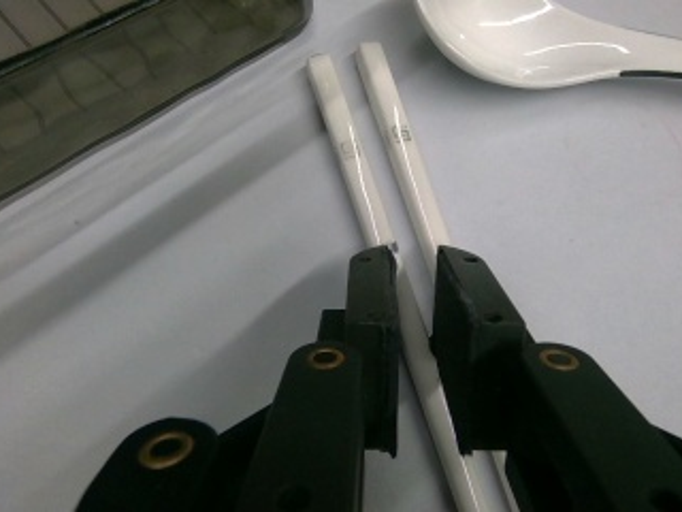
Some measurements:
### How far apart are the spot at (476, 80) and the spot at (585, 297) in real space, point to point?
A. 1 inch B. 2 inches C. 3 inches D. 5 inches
C

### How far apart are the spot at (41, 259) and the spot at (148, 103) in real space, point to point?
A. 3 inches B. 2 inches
B

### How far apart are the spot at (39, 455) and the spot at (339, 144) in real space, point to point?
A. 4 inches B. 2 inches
A

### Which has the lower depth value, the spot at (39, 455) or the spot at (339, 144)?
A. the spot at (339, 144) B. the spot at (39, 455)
B

